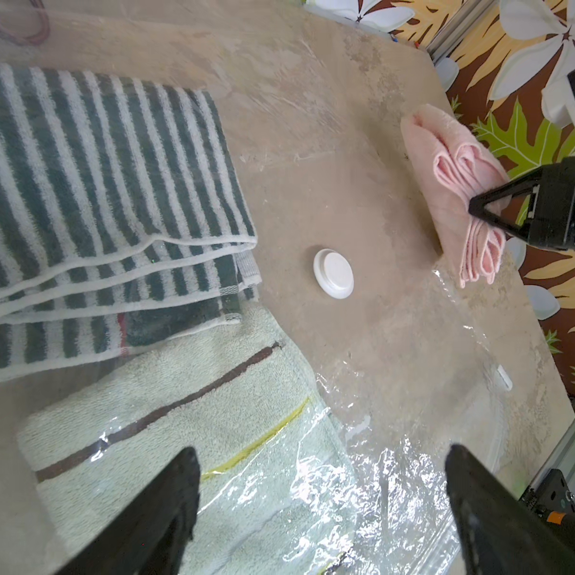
[request] Which vertical rule-of-thirds line is the pale green towel at (180, 398) farther from: left or right?
[reply] right
[request] If you were aiming the camera, would you swing it left or right to put the pale green towel at (180, 398) dead centre?
[reply] left
